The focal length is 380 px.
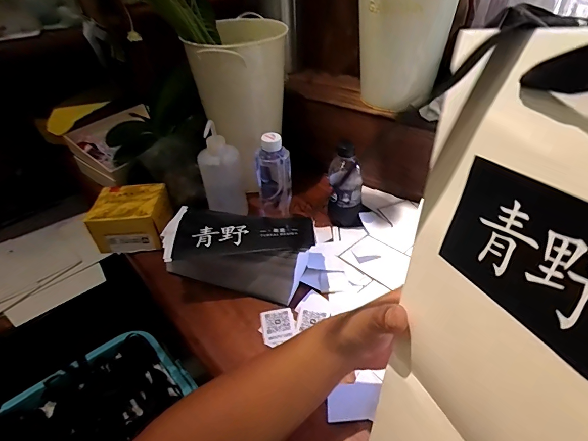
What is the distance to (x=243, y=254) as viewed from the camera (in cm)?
53.5

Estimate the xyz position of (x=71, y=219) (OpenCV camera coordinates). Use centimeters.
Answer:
(-63.7, -0.1, 109.1)

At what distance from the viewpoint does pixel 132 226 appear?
64.2 cm

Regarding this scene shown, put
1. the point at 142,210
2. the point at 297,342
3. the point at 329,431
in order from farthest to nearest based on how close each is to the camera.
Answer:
the point at 142,210
the point at 329,431
the point at 297,342

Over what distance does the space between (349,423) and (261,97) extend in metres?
0.529

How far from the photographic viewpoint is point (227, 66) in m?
0.600

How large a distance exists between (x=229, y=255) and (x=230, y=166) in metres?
0.177

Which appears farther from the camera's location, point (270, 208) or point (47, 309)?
point (47, 309)

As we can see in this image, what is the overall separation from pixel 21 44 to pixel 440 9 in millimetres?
886

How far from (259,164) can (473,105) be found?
432 mm

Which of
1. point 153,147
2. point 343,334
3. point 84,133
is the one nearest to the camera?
point 343,334

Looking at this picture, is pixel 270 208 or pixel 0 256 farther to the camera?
pixel 0 256

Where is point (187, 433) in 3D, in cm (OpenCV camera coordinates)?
(-10.3, 20.6, 36.3)

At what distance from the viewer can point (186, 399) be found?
38.8 centimetres

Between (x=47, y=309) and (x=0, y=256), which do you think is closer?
(x=47, y=309)

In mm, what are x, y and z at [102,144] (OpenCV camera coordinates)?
(-423, -168, 843)

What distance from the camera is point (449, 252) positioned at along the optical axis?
0.812 feet

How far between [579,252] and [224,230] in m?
0.453

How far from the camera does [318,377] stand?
36.4cm

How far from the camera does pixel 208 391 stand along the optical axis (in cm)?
38.2

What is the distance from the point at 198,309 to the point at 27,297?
60.4 cm

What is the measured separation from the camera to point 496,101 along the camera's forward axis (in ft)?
0.700
